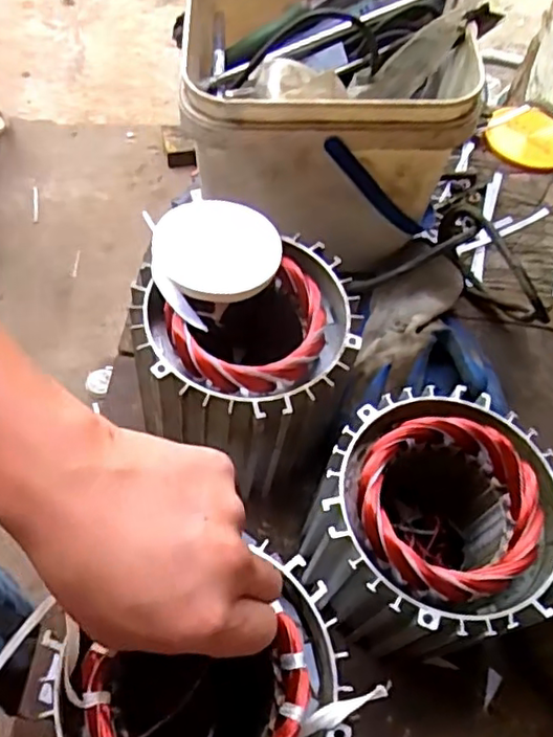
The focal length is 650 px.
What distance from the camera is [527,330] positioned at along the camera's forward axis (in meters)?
0.57

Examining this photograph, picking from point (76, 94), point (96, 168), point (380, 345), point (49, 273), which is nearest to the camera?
point (380, 345)

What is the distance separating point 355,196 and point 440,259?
104 mm

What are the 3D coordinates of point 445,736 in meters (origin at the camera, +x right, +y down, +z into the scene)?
(0.110, 0.241, 0.441)

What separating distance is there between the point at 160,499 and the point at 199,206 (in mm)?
232

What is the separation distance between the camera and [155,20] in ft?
8.41

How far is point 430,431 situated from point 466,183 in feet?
1.13

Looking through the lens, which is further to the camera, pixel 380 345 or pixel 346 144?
pixel 380 345

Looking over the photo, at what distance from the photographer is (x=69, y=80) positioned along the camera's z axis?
93.88 inches

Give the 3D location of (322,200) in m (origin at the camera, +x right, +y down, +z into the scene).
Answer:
(0.035, -0.130, 0.505)

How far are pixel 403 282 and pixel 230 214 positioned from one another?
19.0cm

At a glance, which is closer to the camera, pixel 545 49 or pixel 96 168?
pixel 545 49

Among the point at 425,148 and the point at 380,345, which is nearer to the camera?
the point at 425,148

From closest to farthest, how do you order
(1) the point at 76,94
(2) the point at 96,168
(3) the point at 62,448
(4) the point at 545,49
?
1. (3) the point at 62,448
2. (4) the point at 545,49
3. (2) the point at 96,168
4. (1) the point at 76,94

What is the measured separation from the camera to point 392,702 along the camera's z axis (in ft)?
1.46

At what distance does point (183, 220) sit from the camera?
417mm

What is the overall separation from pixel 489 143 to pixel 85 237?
4.025ft

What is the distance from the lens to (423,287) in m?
0.56

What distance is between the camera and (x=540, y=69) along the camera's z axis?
116.9 cm

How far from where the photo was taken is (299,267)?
428 mm

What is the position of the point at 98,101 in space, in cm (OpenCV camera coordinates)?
(-63.1, -95.1, 226.5)

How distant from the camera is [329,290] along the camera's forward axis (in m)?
0.44

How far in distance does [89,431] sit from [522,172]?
55.9cm
